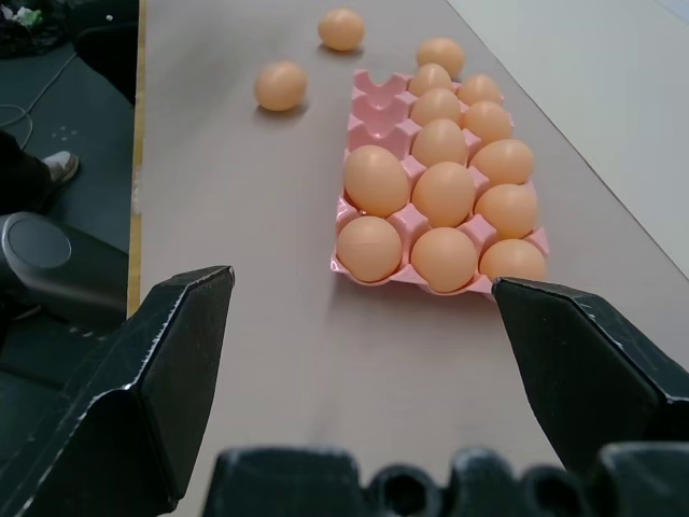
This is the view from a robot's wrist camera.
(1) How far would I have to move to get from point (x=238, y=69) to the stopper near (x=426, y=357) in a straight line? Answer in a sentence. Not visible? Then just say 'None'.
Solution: None
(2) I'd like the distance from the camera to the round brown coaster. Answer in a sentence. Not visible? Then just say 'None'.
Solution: None
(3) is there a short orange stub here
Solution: No.
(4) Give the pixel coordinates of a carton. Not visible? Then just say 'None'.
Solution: (x=371, y=108)
